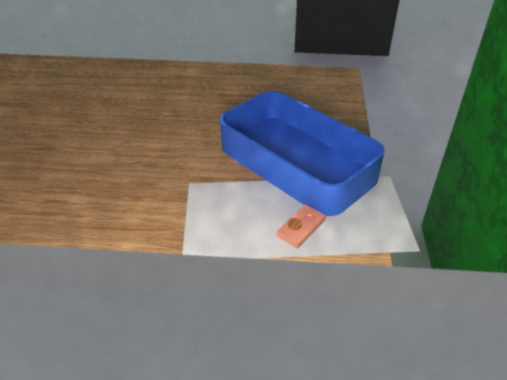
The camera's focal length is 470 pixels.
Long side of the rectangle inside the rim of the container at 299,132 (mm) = 340
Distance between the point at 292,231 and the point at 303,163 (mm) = 220
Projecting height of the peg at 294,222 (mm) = 8
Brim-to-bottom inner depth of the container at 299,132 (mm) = 75
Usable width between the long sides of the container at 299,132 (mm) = 183
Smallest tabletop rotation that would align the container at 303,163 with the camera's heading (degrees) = 44
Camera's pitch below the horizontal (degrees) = 42
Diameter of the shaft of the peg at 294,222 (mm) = 26
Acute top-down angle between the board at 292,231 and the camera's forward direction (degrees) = 40
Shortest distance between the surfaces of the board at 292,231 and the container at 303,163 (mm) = 5
